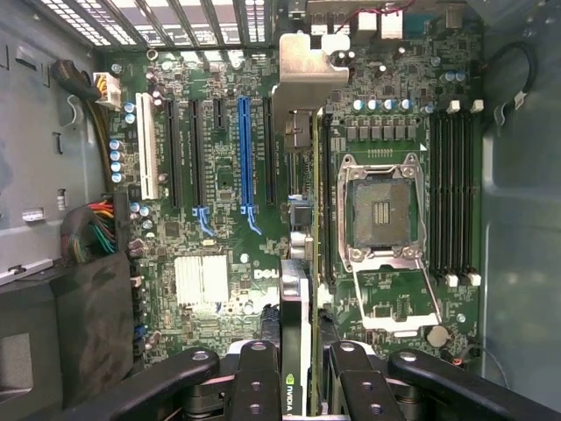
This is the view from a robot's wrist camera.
Where is the motherboard seen at (213, 180) relative to the CPU socket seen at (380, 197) in the image, left or right?
Answer: left
The CPU socket narrower than 5.3 centimeters?
Answer: No.
